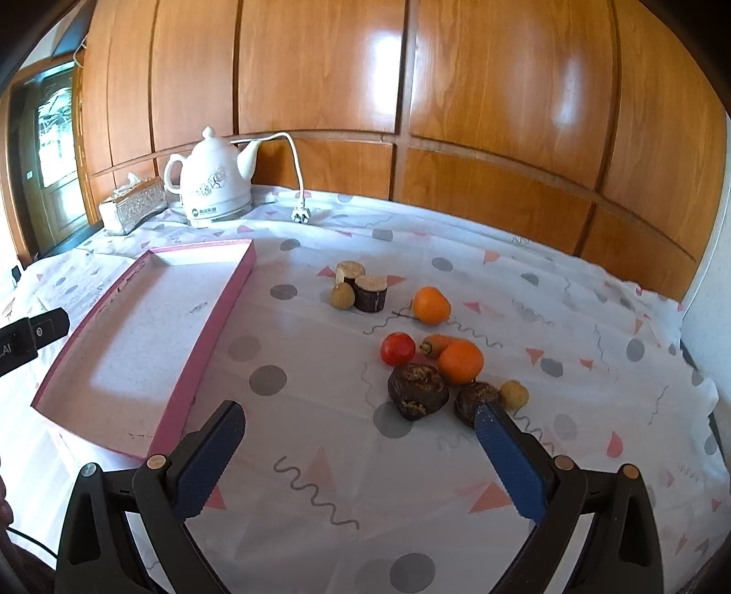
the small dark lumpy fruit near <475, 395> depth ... 19.2 centimetres
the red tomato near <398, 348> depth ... 22.8 centimetres
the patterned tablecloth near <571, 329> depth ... 28.8 centimetres
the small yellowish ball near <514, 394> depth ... 19.6 centimetres
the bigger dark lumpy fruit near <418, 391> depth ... 19.2 centimetres
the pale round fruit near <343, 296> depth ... 28.0 centimetres
